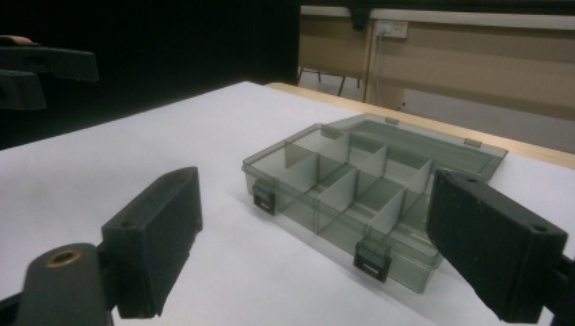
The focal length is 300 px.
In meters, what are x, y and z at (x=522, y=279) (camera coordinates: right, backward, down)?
(0.052, -0.065, 0.026)

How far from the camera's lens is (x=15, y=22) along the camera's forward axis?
2.142 feet

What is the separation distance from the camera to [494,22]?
1.188 m

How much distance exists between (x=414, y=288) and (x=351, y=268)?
0.153 ft

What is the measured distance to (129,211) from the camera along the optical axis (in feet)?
0.219

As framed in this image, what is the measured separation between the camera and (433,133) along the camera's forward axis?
41.6cm

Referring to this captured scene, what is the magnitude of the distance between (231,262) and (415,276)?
141 mm

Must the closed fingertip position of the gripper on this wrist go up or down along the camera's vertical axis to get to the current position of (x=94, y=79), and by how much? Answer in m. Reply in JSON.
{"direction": "up", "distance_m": 0.083}

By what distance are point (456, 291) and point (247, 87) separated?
535mm

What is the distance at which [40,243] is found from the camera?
26.3 cm

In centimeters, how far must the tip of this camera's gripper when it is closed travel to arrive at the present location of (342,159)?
24.9

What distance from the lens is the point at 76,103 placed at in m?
0.792

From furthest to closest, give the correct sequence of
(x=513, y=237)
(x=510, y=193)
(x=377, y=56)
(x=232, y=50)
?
(x=377, y=56) → (x=232, y=50) → (x=510, y=193) → (x=513, y=237)

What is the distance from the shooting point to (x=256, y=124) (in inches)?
18.87

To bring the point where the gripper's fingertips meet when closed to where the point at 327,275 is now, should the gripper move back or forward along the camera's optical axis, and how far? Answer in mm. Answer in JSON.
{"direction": "forward", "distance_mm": 118}

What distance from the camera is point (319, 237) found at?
0.264 m

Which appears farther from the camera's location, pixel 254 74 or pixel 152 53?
pixel 254 74

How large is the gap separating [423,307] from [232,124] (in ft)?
1.214

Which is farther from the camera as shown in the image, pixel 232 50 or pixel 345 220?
pixel 232 50

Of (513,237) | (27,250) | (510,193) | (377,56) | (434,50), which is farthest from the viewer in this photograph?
(377,56)

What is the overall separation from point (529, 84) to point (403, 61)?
22.31 inches

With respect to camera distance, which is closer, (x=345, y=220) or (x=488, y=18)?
(x=345, y=220)

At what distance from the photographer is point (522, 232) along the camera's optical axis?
0.208ft

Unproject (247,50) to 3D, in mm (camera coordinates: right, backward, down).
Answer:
(-161, -1205, -457)

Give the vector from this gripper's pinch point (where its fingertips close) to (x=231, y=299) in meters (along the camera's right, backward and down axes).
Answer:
(-0.049, -0.101, 0.093)

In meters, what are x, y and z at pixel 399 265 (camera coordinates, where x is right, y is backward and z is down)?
(0.079, -0.207, 0.072)

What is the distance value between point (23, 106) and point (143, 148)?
226mm
